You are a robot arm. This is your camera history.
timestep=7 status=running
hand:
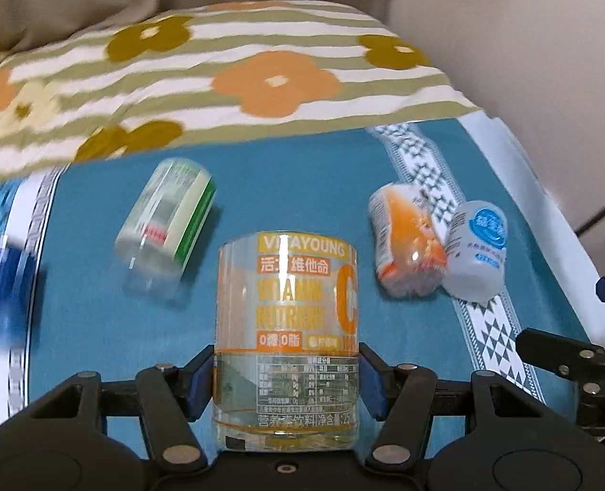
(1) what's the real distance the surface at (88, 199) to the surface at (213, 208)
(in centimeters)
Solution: 14.2 cm.
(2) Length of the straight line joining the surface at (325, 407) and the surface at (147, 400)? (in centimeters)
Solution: 6.1 cm.
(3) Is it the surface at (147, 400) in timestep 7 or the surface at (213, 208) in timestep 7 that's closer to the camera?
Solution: The surface at (147, 400) in timestep 7.
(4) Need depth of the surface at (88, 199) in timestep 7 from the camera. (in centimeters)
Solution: 32.5 cm.
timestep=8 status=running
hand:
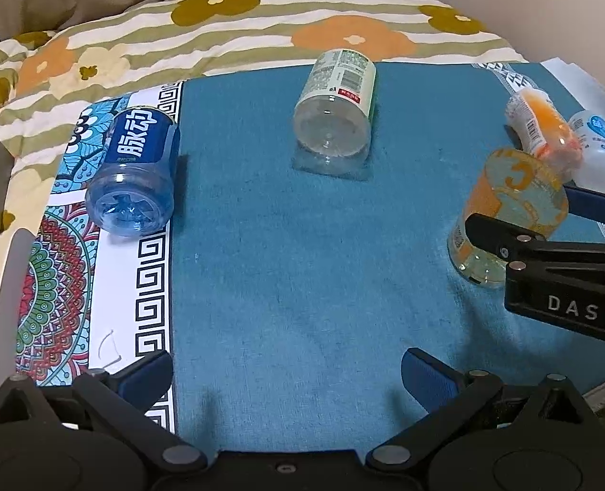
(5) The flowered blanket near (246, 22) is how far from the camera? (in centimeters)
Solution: 78.0 cm.
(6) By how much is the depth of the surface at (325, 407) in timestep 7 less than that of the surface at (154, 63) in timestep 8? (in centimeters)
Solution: 62.1 cm.
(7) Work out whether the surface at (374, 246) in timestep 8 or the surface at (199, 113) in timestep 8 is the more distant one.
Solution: The surface at (199, 113) in timestep 8.
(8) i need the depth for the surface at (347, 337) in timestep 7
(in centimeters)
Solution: 12.6 cm.
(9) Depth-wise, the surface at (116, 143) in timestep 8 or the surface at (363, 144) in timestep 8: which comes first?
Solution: The surface at (116, 143) in timestep 8.
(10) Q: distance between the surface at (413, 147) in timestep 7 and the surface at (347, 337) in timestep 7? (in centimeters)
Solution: 33.7 cm.
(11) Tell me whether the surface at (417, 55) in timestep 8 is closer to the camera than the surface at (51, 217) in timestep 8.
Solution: No.
